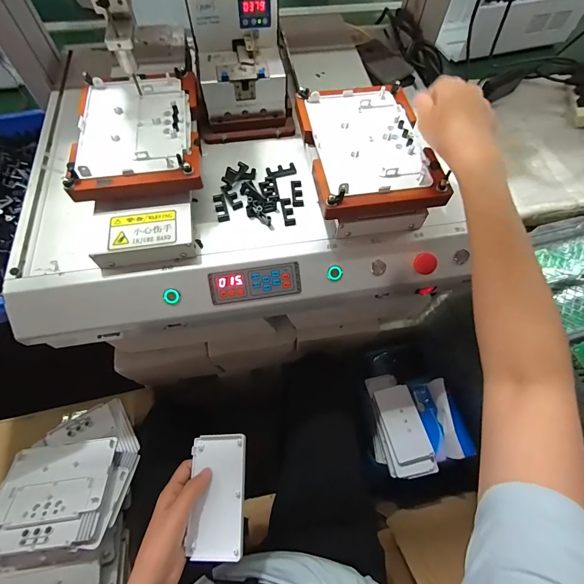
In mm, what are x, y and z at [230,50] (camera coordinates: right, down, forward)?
(-93, -363, 499)

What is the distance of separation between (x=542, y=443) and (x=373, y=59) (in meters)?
0.650

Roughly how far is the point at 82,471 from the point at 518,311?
2.427 feet

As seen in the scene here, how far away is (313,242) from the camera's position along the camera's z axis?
1.459ft

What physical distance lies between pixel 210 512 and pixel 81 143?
1.629 ft

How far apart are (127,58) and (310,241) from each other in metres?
0.330

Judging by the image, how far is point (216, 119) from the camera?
0.513 m

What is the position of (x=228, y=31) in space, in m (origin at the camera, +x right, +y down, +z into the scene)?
(-0.091, -0.375, 0.480)

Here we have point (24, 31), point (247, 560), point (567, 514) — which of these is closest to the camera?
point (567, 514)

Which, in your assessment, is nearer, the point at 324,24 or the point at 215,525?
the point at 215,525

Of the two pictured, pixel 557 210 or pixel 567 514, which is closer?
pixel 567 514

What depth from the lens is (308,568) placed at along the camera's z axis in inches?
17.91

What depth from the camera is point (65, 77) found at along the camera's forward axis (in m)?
0.596

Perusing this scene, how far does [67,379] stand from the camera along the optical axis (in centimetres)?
108.4

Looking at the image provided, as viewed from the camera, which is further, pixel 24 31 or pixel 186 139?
pixel 24 31

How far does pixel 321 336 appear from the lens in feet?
2.507

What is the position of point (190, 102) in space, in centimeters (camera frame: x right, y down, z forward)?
(-14.3, -26.8, 47.1)

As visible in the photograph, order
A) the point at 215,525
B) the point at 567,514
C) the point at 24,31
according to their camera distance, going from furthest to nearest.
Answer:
the point at 24,31
the point at 215,525
the point at 567,514

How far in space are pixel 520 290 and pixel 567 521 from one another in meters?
0.179

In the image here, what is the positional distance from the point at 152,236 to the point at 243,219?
12.0 centimetres

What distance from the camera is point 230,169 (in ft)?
1.617

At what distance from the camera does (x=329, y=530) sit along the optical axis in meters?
0.529

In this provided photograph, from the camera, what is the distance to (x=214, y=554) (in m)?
0.394
